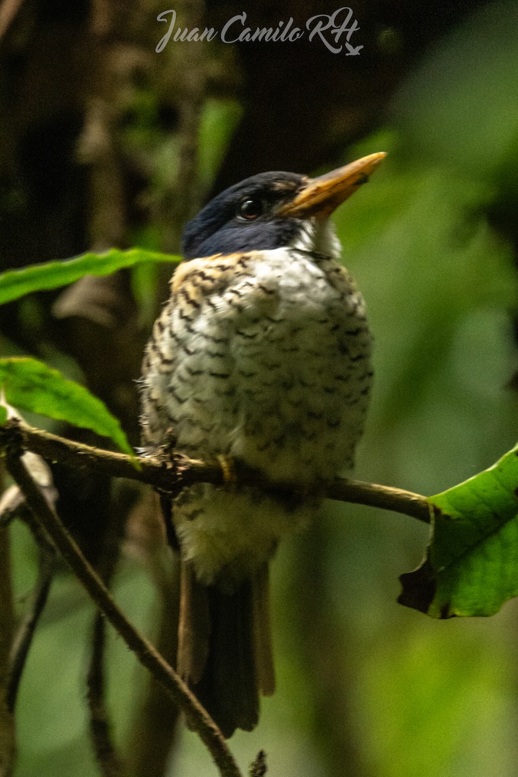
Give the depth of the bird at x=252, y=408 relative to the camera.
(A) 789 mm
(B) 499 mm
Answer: (B)
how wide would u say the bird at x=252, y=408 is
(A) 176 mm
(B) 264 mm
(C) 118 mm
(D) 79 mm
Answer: (D)
